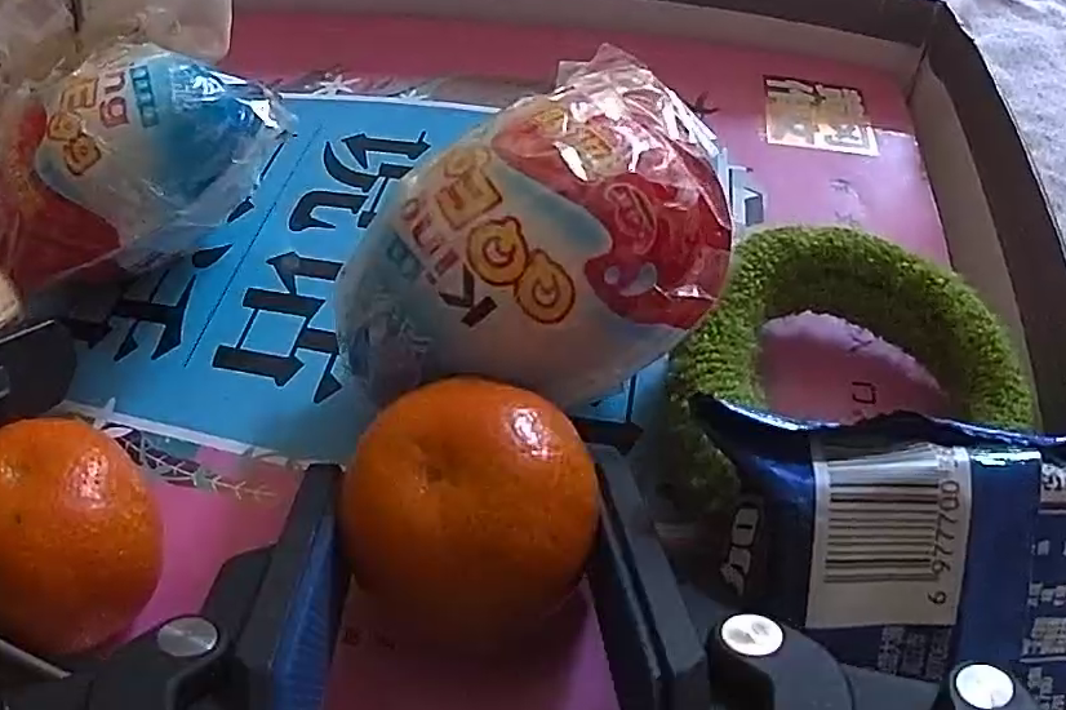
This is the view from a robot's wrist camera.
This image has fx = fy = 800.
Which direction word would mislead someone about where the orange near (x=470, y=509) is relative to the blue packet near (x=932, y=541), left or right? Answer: right
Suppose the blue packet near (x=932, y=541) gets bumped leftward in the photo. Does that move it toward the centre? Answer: yes
